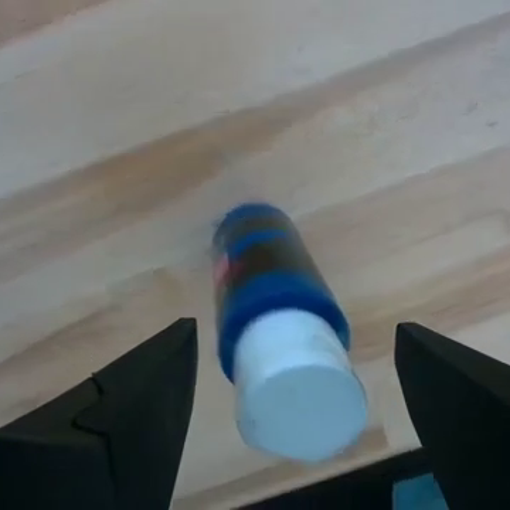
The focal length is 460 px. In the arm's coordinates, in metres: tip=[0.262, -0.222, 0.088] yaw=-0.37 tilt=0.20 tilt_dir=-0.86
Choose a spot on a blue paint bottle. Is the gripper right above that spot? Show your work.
Blue paint bottle: pixel (282, 320)
Where the gripper would land: (298, 338)
Error right in the picture ≈ -0.005 m
Error up in the picture ≈ 0.007 m
Picture right, in the arm's axes = (cos(yaw), sin(yaw)) = (cos(-0.37), sin(-0.37)) = (0.932, -0.362)
Picture up, in the arm's axes = (-sin(yaw), cos(yaw)) = (0.362, 0.932)
Move = error right · picture right + error up · picture up = -0.005 · (0.932, -0.362) + 0.007 · (0.362, 0.932) = (-0.002, 0.008) m
Target = tip + move = (0.262, -0.222) + (-0.002, 0.008) = (0.260, -0.214) m
Length of the move = √((-0.002)² + 0.008²) = 0.008 m
Lined up (within 0.02 m)? 0.008 < 0.02, so yes
